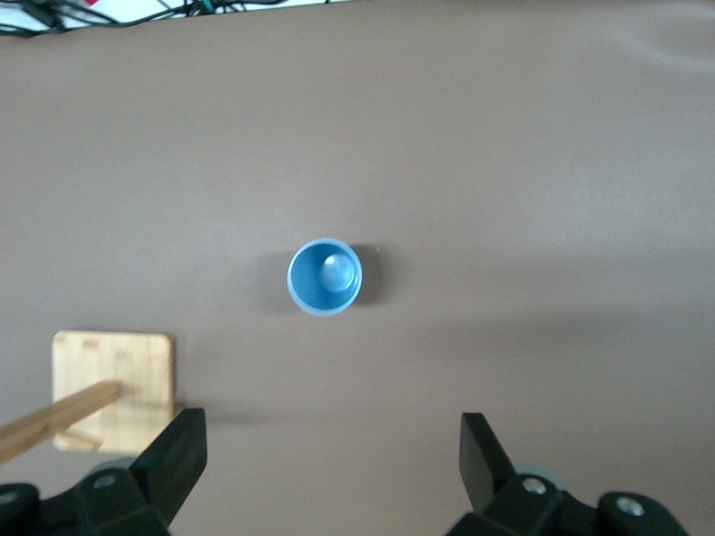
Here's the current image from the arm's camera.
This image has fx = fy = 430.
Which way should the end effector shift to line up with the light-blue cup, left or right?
Going by the photo, left.
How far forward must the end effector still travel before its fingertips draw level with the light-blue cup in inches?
Estimated 15 in.
